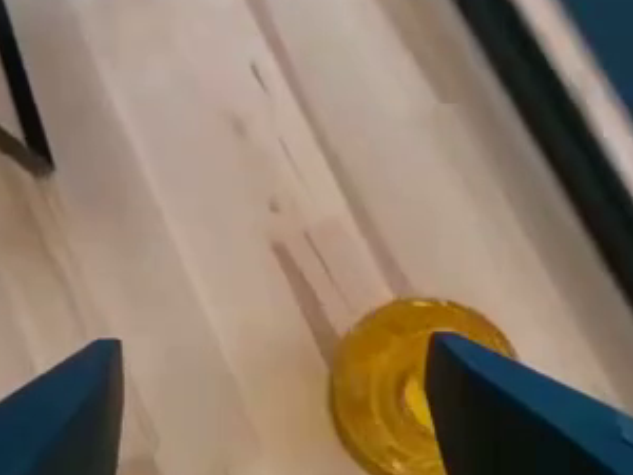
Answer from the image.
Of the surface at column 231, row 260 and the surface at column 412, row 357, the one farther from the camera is the surface at column 231, row 260.
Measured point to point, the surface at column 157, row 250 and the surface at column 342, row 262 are 3.7 inches apart.
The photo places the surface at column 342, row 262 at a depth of 13.7 inches.
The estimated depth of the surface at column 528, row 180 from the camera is 14.2 inches.
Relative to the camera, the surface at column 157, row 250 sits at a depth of 13.6 inches.
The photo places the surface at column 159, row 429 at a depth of 13.0 inches.
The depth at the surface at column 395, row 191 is 14.0 inches.
